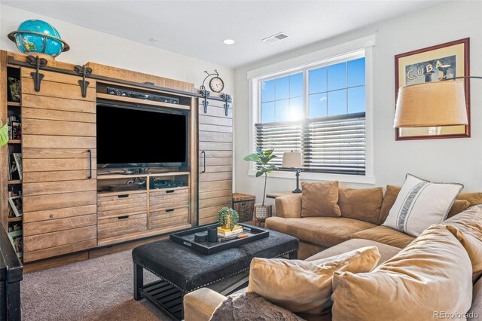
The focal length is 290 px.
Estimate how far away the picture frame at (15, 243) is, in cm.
291.8
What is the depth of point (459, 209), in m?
2.516
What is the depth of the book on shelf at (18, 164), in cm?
292.4
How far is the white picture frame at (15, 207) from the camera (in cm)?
291.8
